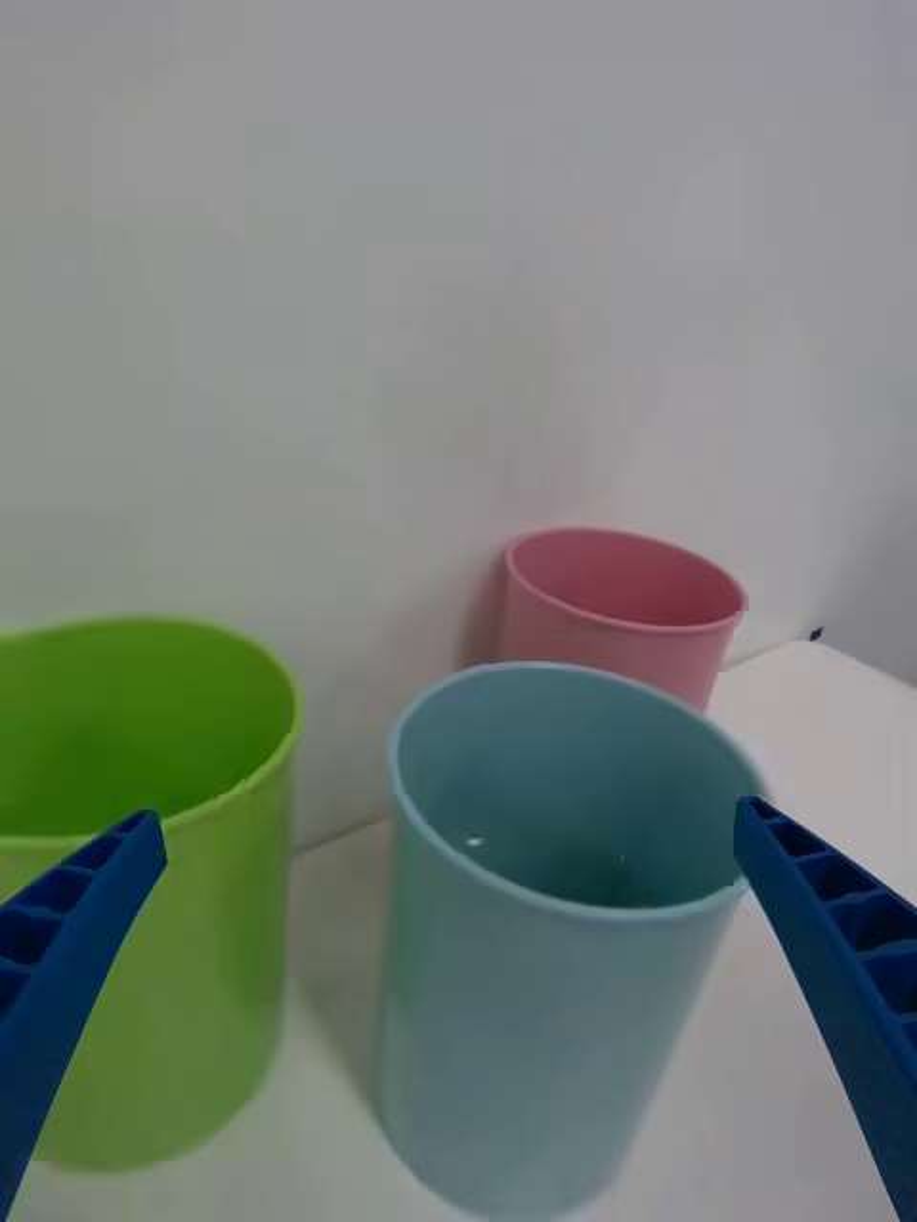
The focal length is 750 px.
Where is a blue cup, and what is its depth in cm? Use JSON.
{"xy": [554, 917], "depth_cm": 25.4}
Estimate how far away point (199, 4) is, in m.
0.30
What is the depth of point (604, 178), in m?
0.46
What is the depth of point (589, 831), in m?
0.42
